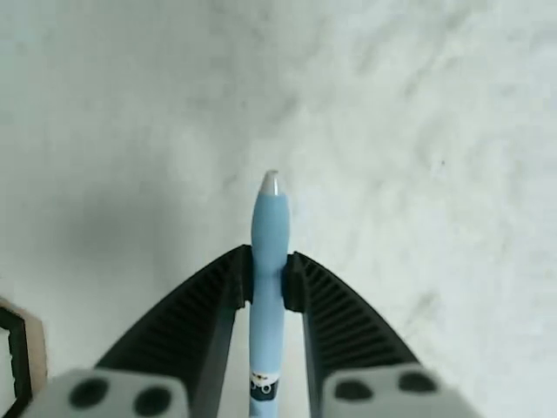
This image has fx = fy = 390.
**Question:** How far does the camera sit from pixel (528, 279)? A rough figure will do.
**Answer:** ~8 in

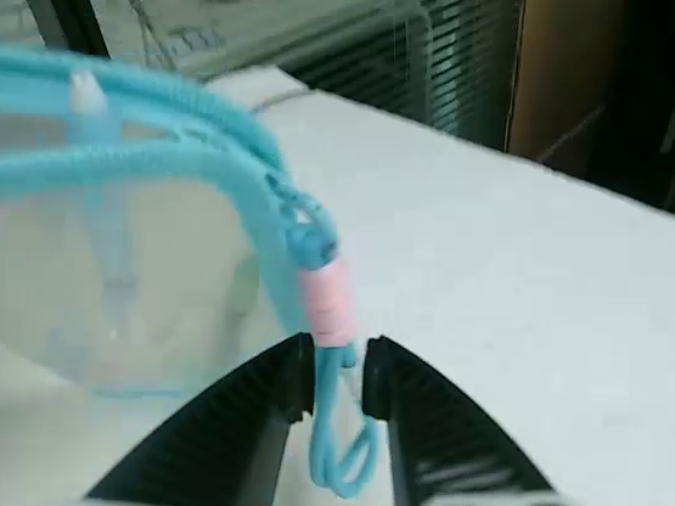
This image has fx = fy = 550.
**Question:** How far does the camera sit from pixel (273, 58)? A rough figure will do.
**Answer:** ~28 in

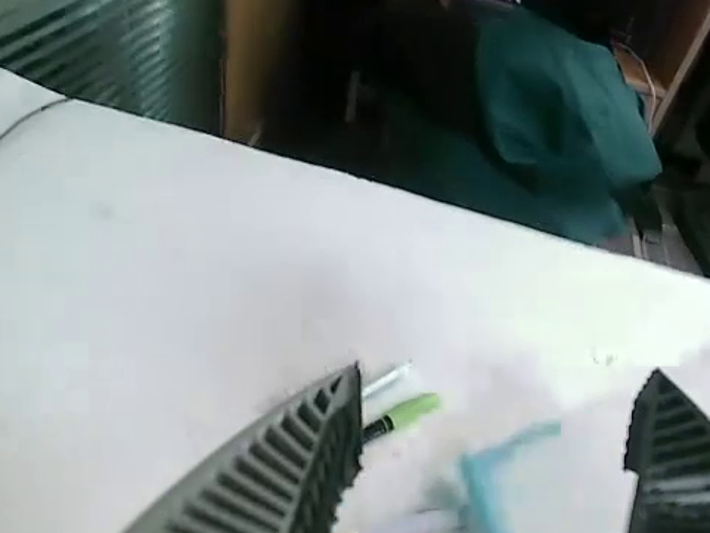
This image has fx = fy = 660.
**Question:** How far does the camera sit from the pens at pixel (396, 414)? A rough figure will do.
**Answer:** ~17 in

